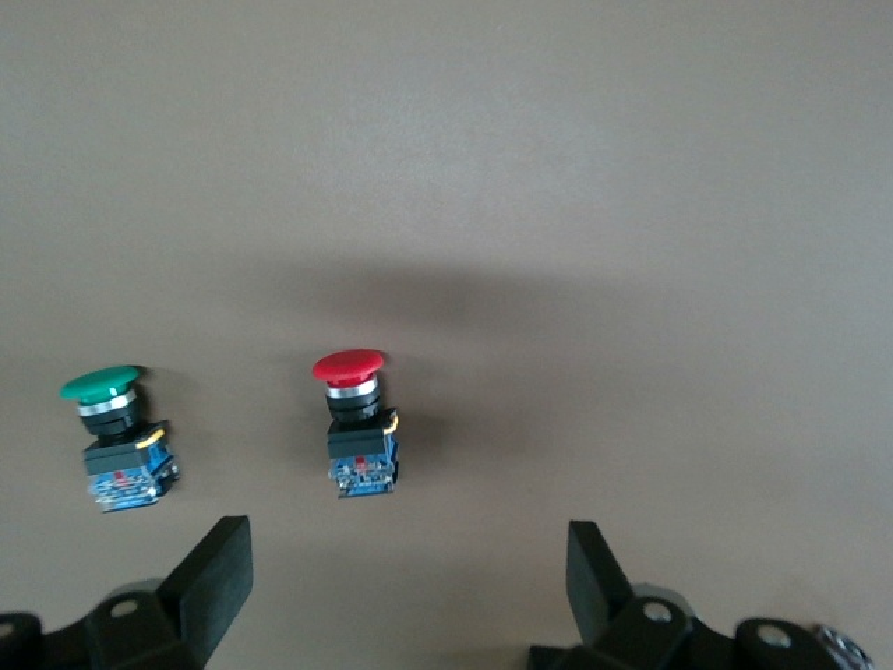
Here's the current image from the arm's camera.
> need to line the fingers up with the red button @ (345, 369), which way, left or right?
left
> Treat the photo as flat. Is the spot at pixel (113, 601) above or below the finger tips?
below
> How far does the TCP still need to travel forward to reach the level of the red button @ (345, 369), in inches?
5.0 in
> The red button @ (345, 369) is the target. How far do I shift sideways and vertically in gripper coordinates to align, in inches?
1.7 in left; 1.1 in up
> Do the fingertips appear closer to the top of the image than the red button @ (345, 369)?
no
